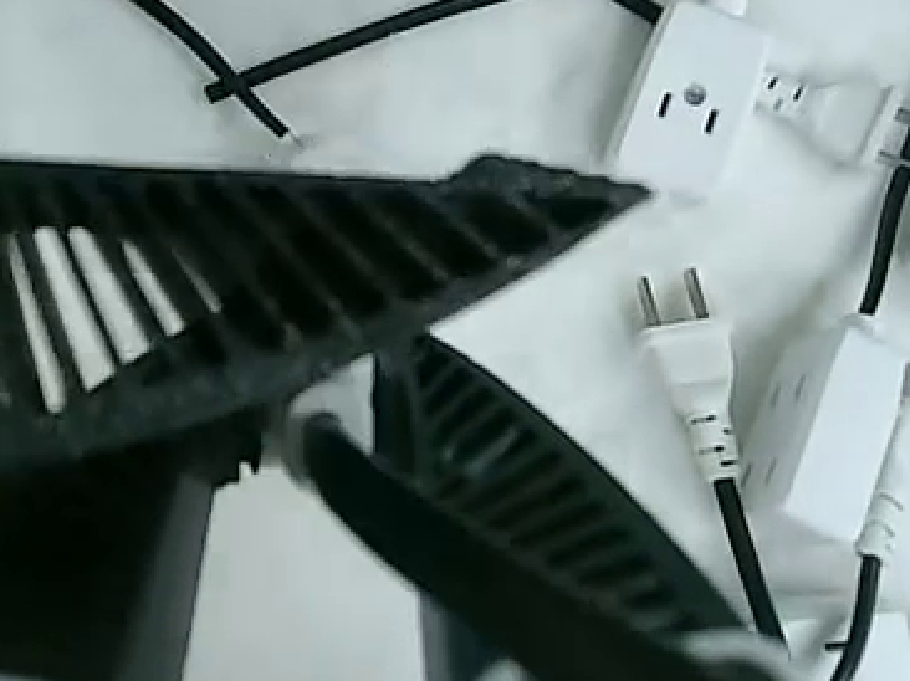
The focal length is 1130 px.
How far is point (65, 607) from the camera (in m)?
0.085
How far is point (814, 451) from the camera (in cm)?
25.1
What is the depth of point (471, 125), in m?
0.301
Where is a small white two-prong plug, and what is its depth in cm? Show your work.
Pixel: (689, 349)
Edge pixels: (668, 387), (733, 355)
Apparent size = sqrt((733 - 668)**2 + (387 - 355)**2) = 72 px
Physical size ~ 1.7 cm
Depth = focal length * physical size / apparent size = 1130 * 1.7 / 72 = 26.7 cm
